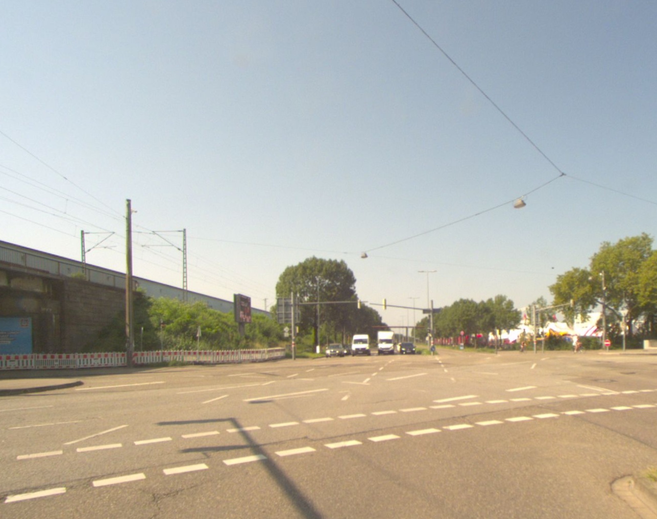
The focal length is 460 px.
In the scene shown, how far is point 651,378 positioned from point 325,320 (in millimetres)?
53778

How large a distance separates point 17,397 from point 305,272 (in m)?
47.3

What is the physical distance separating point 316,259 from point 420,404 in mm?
52740

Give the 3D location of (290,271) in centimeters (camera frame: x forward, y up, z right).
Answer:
(6354, -191, -442)

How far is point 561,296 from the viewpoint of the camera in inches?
2685

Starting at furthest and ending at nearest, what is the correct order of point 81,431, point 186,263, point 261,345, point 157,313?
point 186,263
point 261,345
point 157,313
point 81,431

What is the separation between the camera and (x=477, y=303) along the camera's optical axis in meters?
73.0

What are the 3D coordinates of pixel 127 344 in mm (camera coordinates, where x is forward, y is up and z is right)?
(37344, -6710, -14761)

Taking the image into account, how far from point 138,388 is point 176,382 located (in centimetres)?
163

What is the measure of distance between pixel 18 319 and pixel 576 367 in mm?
33859

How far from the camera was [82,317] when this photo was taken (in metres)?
36.5

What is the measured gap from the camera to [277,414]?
10.2m

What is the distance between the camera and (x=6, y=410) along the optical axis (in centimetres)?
1284

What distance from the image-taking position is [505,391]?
1276 centimetres

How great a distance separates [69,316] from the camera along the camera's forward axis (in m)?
35.1

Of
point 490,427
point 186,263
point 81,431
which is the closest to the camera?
point 490,427

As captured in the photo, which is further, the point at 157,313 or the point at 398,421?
the point at 157,313

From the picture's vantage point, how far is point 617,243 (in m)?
67.3

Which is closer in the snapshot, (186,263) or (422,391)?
(422,391)

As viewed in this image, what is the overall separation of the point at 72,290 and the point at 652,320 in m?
79.8

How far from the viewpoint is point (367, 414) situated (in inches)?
378

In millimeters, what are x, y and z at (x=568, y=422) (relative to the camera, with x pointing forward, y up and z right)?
(7751, -3002, 4526)
